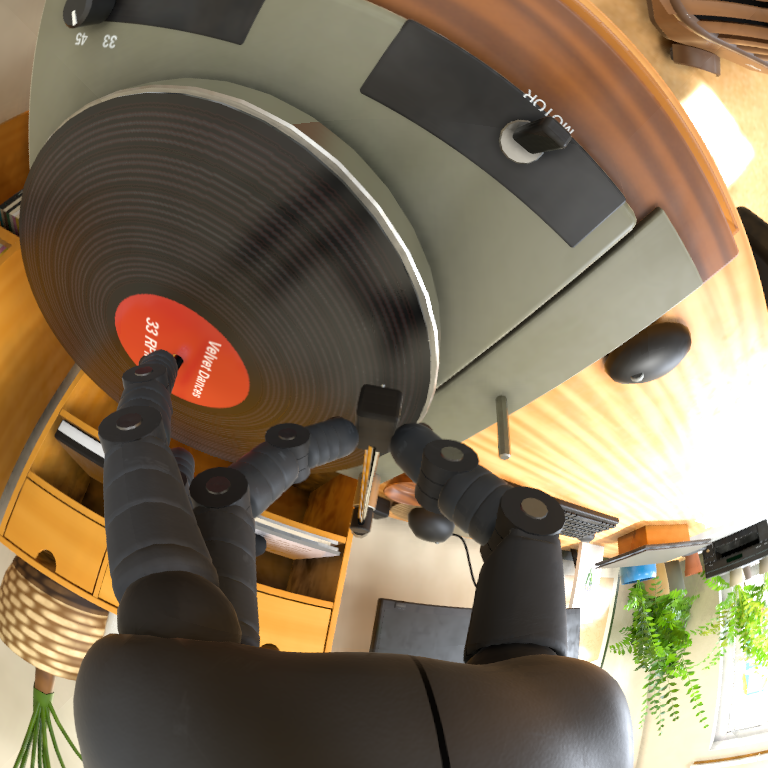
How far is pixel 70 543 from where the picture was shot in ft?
0.773

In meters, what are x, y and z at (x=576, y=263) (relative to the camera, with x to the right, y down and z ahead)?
(0.087, -0.054, 0.129)

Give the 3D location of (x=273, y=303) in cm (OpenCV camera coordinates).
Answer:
(-4.7, -3.5, 13.7)

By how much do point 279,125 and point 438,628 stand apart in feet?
2.150

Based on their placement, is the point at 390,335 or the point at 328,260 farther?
the point at 390,335

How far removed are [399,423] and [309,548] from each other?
0.311 meters

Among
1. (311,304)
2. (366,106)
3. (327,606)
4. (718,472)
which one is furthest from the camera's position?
(718,472)

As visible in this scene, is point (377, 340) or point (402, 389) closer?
point (377, 340)

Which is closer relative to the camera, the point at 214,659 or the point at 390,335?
the point at 214,659

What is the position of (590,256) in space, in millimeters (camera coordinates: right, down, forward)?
(92, -57, 124)

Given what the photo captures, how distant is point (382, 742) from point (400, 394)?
0.366ft

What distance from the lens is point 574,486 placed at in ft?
1.720

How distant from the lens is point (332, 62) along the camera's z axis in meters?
0.080

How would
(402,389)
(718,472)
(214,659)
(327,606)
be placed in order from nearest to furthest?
(214,659) < (402,389) < (327,606) < (718,472)

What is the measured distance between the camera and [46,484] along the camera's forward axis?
246mm

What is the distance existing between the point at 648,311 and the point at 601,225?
0.072 m

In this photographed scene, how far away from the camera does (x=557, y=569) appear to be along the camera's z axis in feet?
0.218

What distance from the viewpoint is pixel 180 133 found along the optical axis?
0.078 meters

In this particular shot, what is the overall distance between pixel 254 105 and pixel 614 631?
192.3cm

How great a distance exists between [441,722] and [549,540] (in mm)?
69

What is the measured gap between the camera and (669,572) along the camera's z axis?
1.149 m

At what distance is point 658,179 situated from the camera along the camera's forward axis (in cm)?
9.7

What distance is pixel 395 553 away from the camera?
2.496 feet
